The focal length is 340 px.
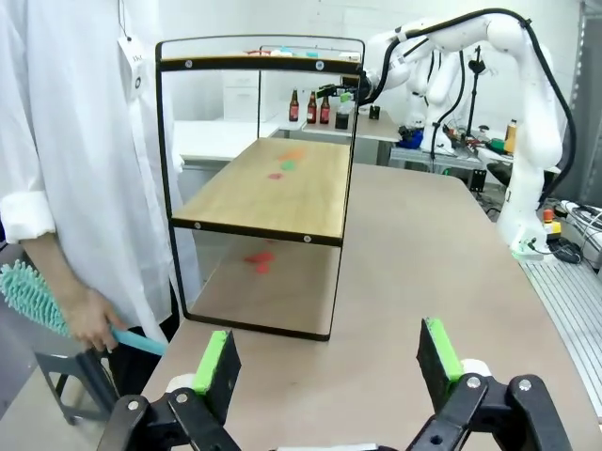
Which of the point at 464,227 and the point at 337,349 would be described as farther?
the point at 464,227

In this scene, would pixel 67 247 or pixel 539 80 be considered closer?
pixel 67 247

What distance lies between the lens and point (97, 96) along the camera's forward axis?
1.423 ft

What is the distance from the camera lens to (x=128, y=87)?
49.8 cm

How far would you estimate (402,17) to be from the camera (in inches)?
107.52

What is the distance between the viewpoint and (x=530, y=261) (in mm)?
903

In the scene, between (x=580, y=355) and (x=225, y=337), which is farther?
(x=580, y=355)

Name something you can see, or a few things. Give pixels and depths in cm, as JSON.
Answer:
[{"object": "counter", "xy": [423, 244], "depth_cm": 67.9}, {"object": "scraps", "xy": [287, 166], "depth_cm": 54.8}, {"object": "shelf", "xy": [272, 187], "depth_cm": 47.0}]

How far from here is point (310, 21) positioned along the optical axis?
2.832m

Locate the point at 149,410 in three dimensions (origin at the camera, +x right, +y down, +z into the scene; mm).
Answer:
(-48, 55, 87)

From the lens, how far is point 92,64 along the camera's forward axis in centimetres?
40.8

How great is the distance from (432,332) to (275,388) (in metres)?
0.294

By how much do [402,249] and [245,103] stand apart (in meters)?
1.788

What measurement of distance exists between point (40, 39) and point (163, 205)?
1.276 feet

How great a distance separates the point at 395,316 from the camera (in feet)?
1.606

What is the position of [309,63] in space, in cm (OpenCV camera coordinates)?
(0.4, -15.1, 28.2)

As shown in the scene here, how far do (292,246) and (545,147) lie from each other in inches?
28.41

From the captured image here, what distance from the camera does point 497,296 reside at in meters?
0.535
